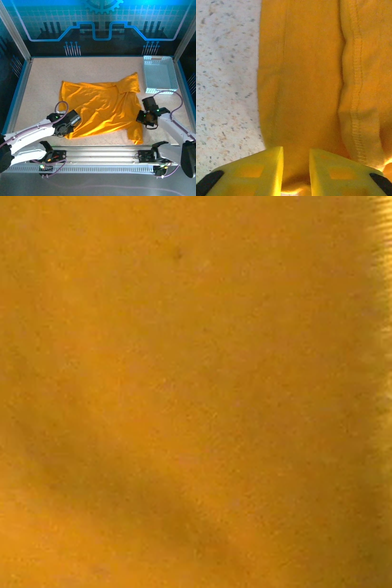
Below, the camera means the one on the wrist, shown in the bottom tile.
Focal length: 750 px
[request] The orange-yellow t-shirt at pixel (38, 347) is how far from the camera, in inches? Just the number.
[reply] 5.3
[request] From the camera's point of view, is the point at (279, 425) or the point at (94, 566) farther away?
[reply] point at (94, 566)
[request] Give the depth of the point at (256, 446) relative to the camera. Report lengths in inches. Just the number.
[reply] 4.6
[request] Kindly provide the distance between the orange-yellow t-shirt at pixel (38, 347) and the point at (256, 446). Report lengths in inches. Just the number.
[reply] 1.7
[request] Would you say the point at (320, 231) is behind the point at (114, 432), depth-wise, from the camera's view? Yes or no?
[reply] No
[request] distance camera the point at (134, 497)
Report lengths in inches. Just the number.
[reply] 5.1
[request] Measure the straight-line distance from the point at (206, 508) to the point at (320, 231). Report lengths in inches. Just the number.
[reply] 1.9
